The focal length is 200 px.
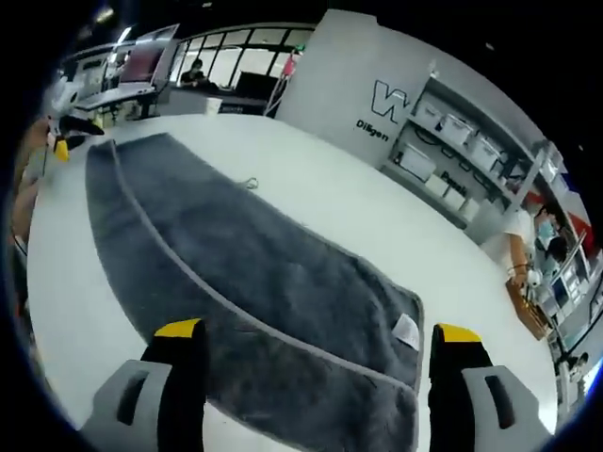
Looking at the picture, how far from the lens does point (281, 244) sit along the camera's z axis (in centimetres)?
25.2

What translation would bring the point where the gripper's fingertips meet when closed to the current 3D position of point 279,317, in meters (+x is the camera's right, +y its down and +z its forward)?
(-0.042, 0.023, 0.045)

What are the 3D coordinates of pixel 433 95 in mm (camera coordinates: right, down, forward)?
(1496, -1707, 1660)

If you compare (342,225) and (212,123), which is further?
(212,123)

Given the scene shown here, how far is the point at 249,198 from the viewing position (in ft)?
1.002

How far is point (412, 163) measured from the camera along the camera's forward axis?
1913 mm

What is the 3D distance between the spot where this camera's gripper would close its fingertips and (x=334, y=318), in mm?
75

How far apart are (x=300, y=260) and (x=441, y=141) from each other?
263.7 cm

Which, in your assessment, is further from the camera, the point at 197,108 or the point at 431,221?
the point at 197,108

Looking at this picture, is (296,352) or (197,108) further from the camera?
(197,108)

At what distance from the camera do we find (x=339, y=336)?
0.179 metres

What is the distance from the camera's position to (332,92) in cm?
220.0

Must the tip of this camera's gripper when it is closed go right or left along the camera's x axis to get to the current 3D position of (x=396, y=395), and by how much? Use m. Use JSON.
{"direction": "right", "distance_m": 0.072}

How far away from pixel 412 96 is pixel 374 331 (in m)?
2.761

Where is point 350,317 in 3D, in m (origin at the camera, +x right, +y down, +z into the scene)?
(0.042, 0.091, 0.201)

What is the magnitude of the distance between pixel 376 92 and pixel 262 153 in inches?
95.90

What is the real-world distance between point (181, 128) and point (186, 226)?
0.496m

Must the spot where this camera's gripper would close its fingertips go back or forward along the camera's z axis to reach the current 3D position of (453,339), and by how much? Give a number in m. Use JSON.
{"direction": "back", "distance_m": 0.055}

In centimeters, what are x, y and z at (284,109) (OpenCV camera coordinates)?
(-40.5, -180.1, 245.8)

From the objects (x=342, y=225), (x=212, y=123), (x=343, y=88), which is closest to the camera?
(x=342, y=225)

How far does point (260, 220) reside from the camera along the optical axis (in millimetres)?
274

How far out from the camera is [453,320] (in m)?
0.268

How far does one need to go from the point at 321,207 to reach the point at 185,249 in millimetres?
260

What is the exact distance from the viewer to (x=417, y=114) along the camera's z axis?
1.610 metres

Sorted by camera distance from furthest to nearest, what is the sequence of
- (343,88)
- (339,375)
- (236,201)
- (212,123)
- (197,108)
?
(343,88)
(197,108)
(212,123)
(236,201)
(339,375)

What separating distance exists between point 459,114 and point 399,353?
9.035 feet

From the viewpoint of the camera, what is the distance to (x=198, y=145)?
1.333 ft
